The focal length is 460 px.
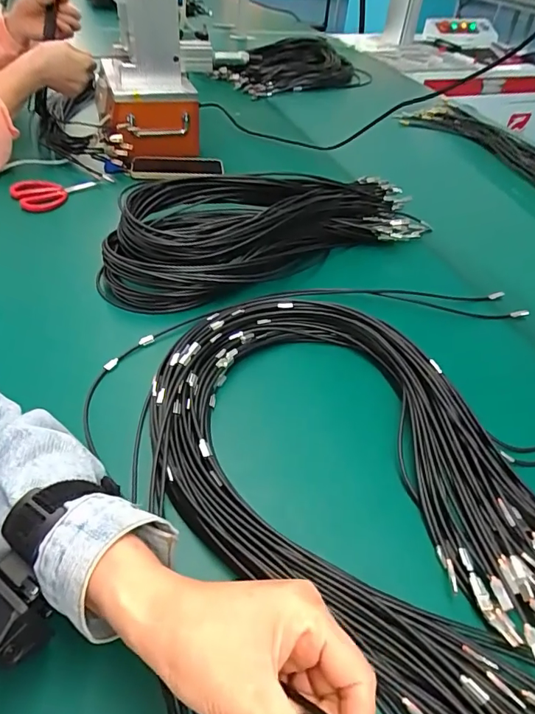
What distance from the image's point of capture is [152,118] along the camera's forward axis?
84.2cm

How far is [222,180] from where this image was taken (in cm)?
67.7

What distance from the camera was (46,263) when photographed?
3.157ft

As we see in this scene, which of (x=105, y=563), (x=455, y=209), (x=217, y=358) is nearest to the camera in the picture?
(x=105, y=563)

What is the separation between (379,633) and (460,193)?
1.048 metres

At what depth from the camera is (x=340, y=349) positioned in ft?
1.747

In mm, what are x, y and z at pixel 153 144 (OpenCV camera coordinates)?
(-217, -406, 876)

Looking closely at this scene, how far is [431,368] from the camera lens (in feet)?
1.525

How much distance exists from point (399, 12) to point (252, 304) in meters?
2.054

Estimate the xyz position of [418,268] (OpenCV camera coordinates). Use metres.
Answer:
(0.231, -0.136, 0.704)

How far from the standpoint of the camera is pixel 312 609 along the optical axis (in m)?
0.206

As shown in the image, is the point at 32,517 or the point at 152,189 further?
the point at 152,189

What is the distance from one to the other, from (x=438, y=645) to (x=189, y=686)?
184 mm

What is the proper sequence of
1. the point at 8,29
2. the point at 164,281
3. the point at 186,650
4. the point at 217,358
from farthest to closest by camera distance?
1. the point at 8,29
2. the point at 164,281
3. the point at 217,358
4. the point at 186,650

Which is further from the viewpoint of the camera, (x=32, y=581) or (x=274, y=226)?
(x=274, y=226)

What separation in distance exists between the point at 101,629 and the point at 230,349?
29.3 cm

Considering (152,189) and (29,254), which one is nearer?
(152,189)

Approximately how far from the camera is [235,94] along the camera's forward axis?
1.323 metres

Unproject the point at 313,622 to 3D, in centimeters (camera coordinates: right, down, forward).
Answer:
(2.0, 11.7, 20.2)

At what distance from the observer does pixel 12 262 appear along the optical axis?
38.13 inches

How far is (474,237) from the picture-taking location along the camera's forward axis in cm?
112.3

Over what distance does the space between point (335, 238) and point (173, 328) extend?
305mm

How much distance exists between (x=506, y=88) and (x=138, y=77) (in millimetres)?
1720
